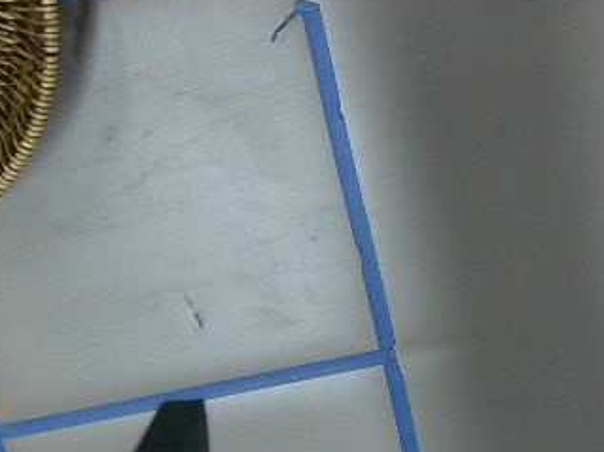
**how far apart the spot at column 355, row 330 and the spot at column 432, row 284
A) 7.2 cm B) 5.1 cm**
B

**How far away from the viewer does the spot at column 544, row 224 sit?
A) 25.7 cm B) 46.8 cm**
B

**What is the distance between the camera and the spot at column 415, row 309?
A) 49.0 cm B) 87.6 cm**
A

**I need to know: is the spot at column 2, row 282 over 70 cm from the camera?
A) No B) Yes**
A

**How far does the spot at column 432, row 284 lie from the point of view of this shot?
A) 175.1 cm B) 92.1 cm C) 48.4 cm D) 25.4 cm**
C

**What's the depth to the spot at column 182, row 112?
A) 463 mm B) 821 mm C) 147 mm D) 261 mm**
A

